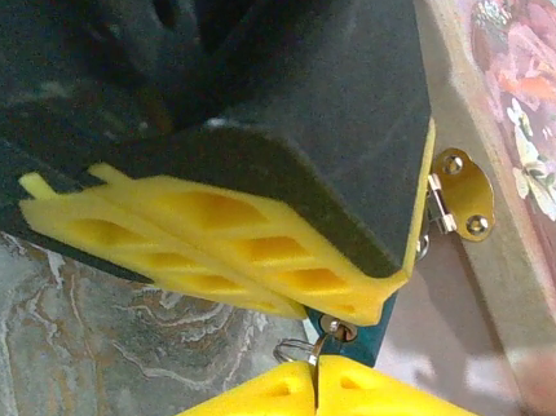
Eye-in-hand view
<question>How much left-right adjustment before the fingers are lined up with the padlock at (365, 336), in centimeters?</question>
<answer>1.0 cm right</answer>
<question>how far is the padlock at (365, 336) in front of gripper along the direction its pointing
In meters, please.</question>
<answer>about 0.012 m</answer>
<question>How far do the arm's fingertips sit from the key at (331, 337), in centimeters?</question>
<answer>about 1.2 cm</answer>
